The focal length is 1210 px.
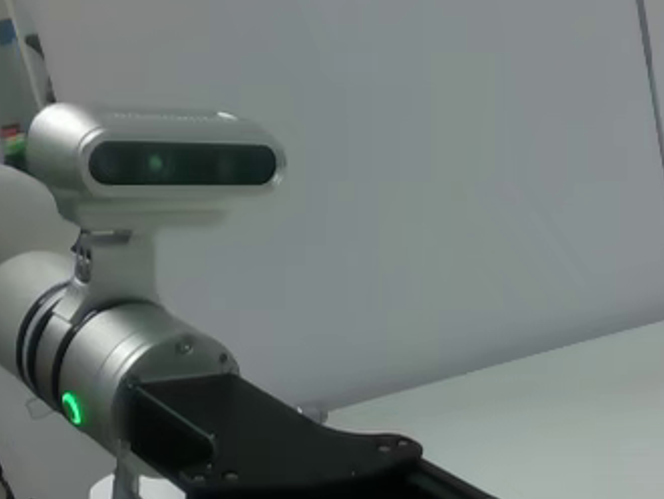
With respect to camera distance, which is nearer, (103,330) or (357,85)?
(103,330)

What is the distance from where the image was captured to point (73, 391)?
46.5 cm

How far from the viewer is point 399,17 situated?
2.711 feet

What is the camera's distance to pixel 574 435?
68.7 centimetres

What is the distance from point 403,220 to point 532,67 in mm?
138

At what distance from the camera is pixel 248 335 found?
2.793 feet

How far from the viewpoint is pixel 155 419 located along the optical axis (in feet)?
1.413

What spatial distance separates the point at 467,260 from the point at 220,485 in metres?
0.512

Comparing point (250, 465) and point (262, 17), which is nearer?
point (250, 465)

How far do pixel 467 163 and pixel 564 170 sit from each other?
0.071 metres

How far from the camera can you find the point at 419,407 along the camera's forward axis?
81.2cm

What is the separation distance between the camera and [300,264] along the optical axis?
0.849 meters

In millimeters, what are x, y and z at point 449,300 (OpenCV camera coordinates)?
(85, 37, 872)

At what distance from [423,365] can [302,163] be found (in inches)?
6.74

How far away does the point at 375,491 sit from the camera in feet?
1.326

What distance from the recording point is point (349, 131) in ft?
2.746

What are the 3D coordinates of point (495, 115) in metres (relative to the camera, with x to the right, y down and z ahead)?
(0.114, -0.093, 0.851)

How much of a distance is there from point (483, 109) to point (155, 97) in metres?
0.225

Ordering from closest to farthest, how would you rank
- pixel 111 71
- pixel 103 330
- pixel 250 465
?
pixel 250 465
pixel 103 330
pixel 111 71

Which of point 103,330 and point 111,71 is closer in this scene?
point 103,330

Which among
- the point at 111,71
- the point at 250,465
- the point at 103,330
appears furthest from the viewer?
the point at 111,71

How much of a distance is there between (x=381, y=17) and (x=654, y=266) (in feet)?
0.894

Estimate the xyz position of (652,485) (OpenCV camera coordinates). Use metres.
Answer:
(0.157, 0.116, 0.594)
